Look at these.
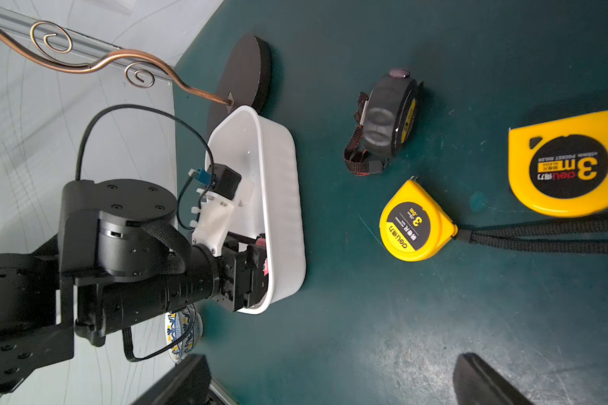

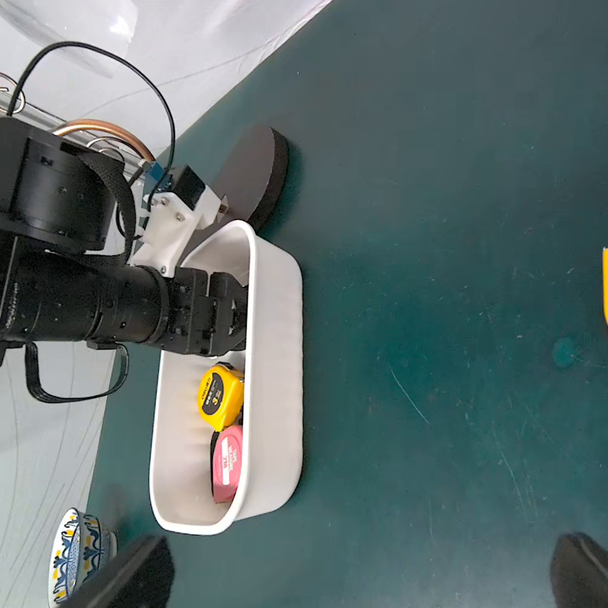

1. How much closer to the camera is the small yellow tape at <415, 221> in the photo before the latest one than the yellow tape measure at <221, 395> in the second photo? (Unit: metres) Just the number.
0.186
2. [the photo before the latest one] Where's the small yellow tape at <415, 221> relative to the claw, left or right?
right
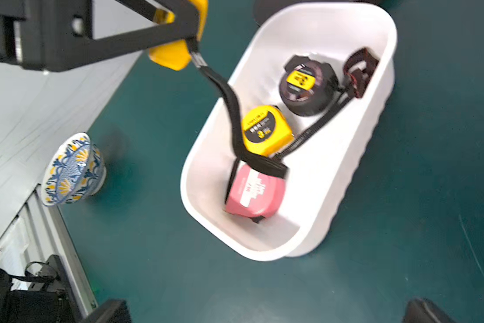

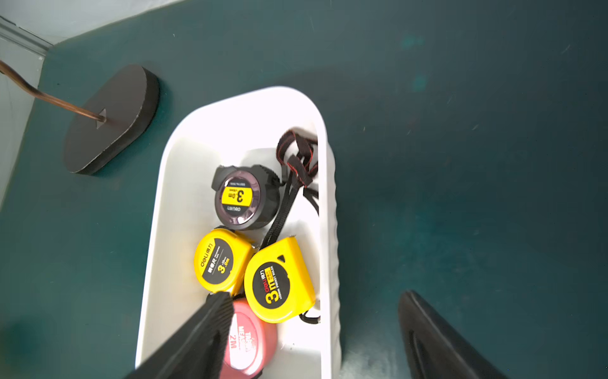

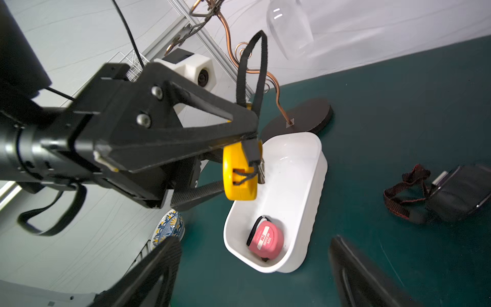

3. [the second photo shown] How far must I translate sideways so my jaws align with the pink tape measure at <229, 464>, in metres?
left by 0.113
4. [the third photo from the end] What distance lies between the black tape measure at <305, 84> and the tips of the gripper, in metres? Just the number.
0.252
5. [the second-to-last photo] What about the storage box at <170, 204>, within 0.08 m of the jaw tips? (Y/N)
N.
